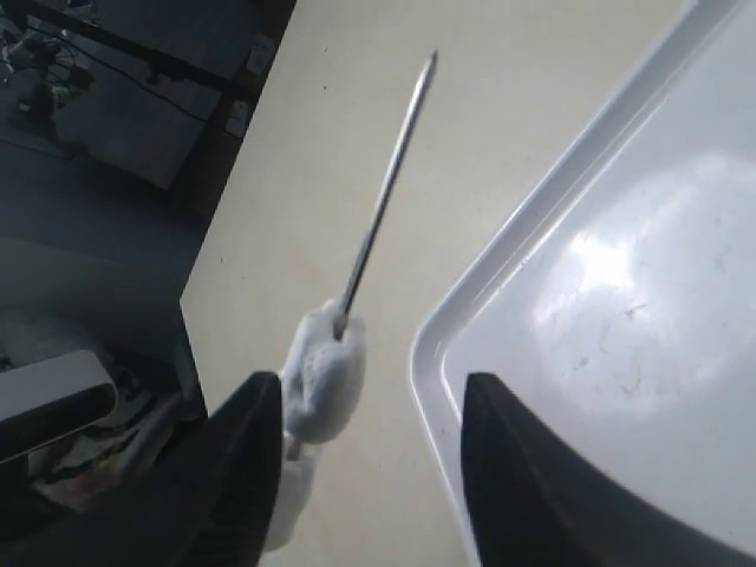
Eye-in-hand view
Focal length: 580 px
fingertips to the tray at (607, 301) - 15.4 cm
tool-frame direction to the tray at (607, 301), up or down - down
